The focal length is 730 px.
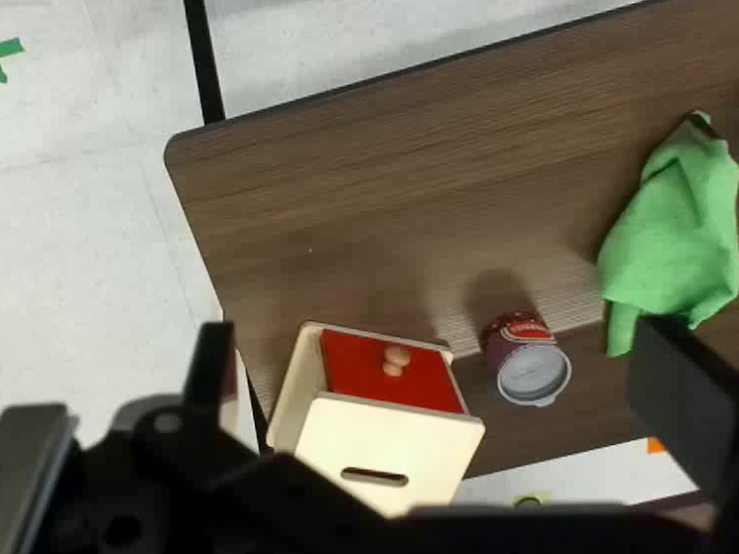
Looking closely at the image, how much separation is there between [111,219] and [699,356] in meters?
1.379

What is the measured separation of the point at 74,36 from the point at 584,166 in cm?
95.7

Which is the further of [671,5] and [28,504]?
[671,5]

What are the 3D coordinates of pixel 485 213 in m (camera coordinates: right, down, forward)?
(0.101, -0.056, 0.645)

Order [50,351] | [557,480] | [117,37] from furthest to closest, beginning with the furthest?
1. [557,480]
2. [50,351]
3. [117,37]

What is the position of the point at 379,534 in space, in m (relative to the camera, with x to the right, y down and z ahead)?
(0.001, 0.029, 0.082)

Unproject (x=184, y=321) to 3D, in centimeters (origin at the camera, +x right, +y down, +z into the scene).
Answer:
(-39.5, 9.6, 153.4)

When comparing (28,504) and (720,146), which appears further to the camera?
(720,146)

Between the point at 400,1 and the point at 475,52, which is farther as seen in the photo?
the point at 400,1

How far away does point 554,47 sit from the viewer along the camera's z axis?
1.891 ft

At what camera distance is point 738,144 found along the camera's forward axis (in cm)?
63.7

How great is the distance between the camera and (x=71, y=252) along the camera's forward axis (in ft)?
4.651

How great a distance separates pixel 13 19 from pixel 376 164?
908 mm

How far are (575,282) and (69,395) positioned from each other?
128.9 cm

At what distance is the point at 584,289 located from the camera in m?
0.701

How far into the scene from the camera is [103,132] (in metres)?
1.302

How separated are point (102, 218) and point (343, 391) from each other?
0.947 metres

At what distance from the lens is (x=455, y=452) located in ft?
2.106

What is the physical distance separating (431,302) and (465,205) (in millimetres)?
103

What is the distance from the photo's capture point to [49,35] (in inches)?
47.52

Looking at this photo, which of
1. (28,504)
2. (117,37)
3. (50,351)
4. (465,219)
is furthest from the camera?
(50,351)

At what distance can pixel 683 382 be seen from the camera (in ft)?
0.465

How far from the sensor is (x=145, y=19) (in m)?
1.219
